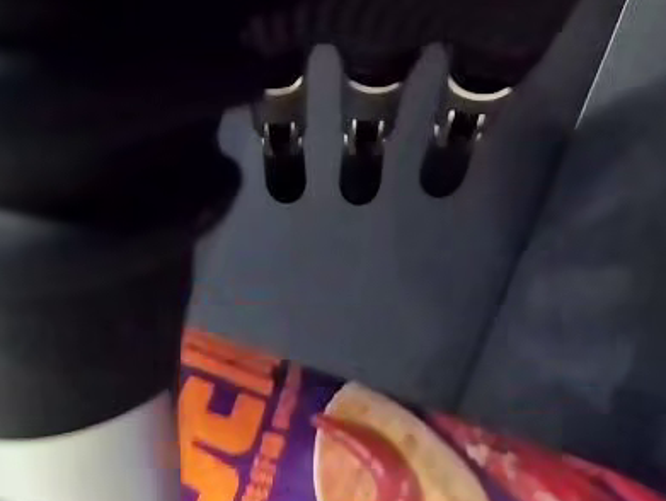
What's the range from the camera to the surface at (x=418, y=14)?
[1] 16.1cm [2] 74.7cm [3] 34.7cm [4] 7.5cm

4

What depth does the camera see the surface at (x=16, y=421) at?
[1] 5.5cm [2] 3.8cm [3] 8.2cm

1

Report the depth value at the surface at (x=70, y=232).
[1] 1.7cm [2] 2.9cm [3] 4.8cm

3

Tell me the distance from the camera to the surface at (x=276, y=495).
[1] 90.7cm [2] 21.0cm [3] 10.1cm [4] 43.6cm

3

Any idea how far the surface at (x=70, y=232) is from the surface at (x=16, y=421)?
[1] 2.6cm [2] 4.6cm

1

At what distance from the camera does the surface at (x=176, y=305) appear?
[1] 6.3cm [2] 1.5cm [3] 12.9cm [4] 3.0cm

1

